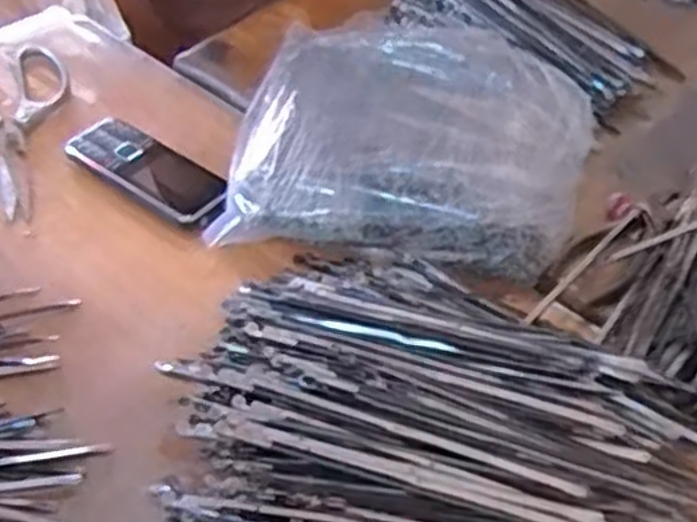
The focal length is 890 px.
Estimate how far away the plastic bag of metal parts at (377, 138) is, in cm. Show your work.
Edges: (240, 126), (583, 168)
Actual span ≈ 23.8 cm
Span in pixels = √((583 - 240)² + (168 - 126)²) = 346 px
Depth = focal length × actual span / span in pixels = 890 × 23.8 / 346 = 61.2 cm
